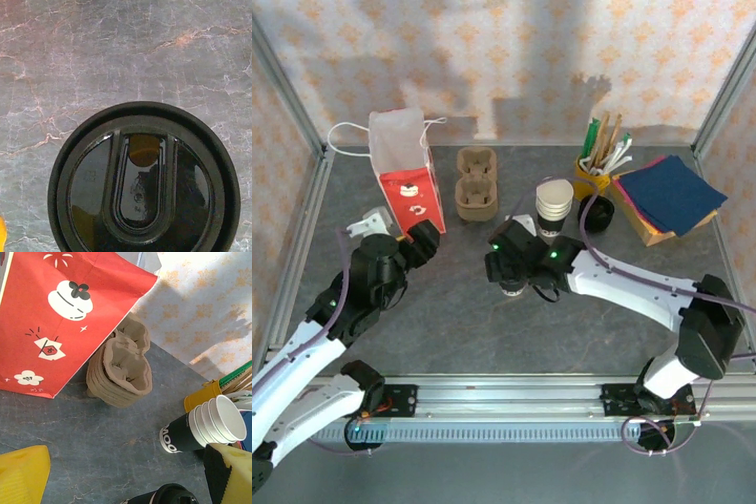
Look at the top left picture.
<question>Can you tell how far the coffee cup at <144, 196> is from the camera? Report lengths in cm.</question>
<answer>11.7</answer>
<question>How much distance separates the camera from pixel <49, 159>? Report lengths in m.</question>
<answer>0.249</answer>
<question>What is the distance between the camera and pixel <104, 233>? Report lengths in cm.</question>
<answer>11.5</answer>
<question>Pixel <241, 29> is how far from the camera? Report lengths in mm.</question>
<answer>245</answer>
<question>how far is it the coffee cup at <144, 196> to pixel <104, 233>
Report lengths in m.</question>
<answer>0.023</answer>
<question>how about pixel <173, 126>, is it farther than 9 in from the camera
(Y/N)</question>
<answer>N</answer>
